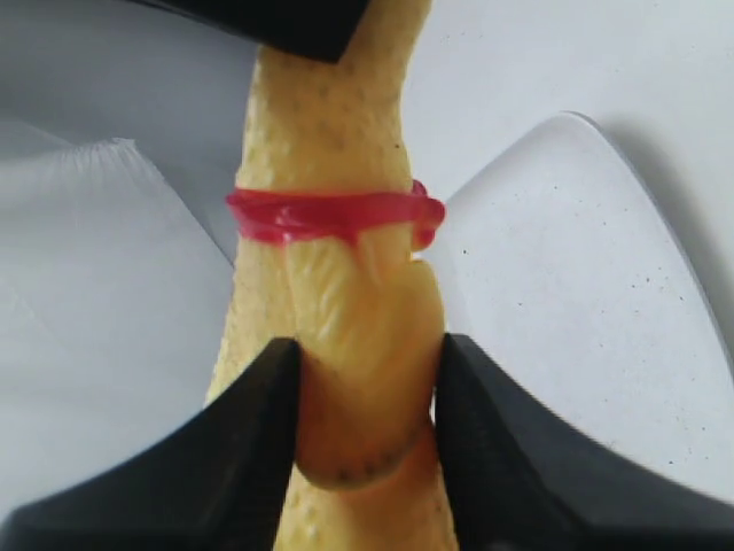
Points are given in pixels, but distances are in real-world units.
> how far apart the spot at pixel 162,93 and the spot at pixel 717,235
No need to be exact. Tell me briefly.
Close to 775 millimeters.
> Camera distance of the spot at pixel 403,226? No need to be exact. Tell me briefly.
It's roughly 118 millimeters from the lens.
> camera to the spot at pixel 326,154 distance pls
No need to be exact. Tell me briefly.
About 115 millimeters.
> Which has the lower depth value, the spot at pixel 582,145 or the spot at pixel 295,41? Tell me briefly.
That would be the spot at pixel 295,41.
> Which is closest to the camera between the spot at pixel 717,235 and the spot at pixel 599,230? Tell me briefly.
The spot at pixel 717,235, it seems.
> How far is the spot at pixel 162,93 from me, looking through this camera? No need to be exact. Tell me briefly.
842 millimeters from the camera.
